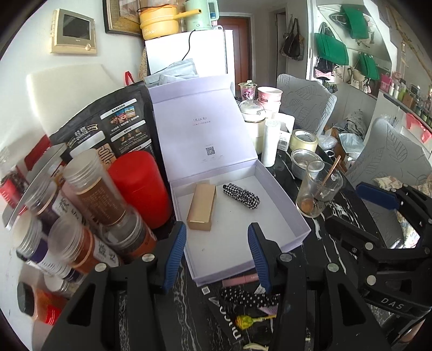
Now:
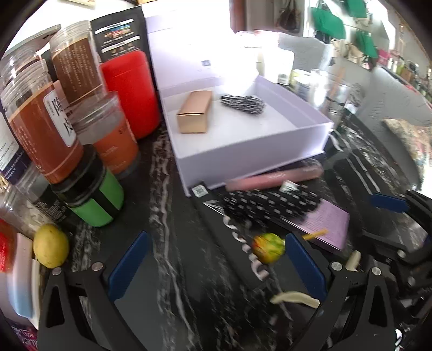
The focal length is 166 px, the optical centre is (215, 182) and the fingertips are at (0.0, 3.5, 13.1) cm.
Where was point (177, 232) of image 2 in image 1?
[191, 308]
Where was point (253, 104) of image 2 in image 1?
[250, 200]
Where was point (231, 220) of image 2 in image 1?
[223, 308]
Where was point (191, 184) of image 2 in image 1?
[200, 285]
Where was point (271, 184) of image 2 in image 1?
[252, 281]
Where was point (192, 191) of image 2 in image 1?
[200, 290]
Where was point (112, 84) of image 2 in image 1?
[131, 198]
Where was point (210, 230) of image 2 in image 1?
[211, 313]
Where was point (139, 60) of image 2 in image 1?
[151, 172]
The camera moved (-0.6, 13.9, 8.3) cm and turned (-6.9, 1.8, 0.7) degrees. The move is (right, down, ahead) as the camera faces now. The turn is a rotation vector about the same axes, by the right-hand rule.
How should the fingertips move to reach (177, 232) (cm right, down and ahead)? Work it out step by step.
In image 1: (191, 308)
Lens distortion: too large to triangulate
Depth by eye ≈ 16.5 cm
Right of the camera ≈ -4.0 cm
Down from the camera ≈ 5.2 cm
From the fingertips = (right, down, depth) - fingertips = (-4.0, 5.2, 16.5) - (0.0, 3.5, 13.1) = (-4.0, 1.7, 3.4) cm
Between the fingers? no
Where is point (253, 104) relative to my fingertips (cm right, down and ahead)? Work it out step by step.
In image 1: (250, 200)
Lens distortion: too large to triangulate
Depth by eye ≈ 26.9 cm
Right of the camera ≈ 6.8 cm
Down from the camera ≈ -14.0 cm
From the fingertips = (right, down, depth) - fingertips = (6.8, -14.0, 26.9) - (0.0, 3.5, 13.1) = (6.8, -17.5, 13.8) cm
Between the fingers? no
